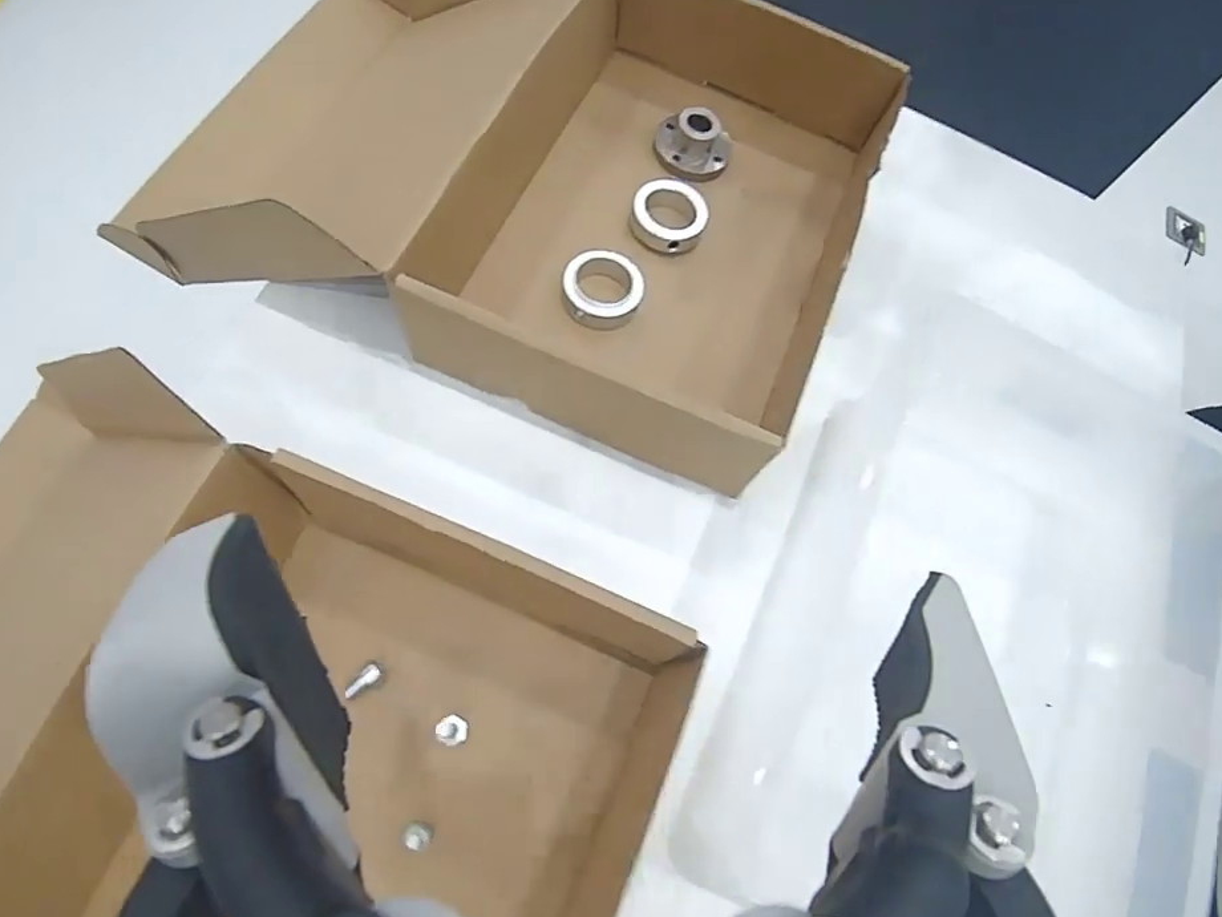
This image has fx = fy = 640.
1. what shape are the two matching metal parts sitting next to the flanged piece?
they're round rings with a big hole through the middle.
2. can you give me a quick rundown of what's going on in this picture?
two open cardboard boxes sit on a white surface, with a gripper's two fingers reaching in from the bottom. the farther box holds two metal rings and a flanged metal part, and the nearer one has a few small pieces of metal hardware in it.
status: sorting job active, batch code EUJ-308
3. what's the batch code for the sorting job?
EUJ-308
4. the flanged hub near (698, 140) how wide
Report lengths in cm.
4.6
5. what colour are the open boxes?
light brown
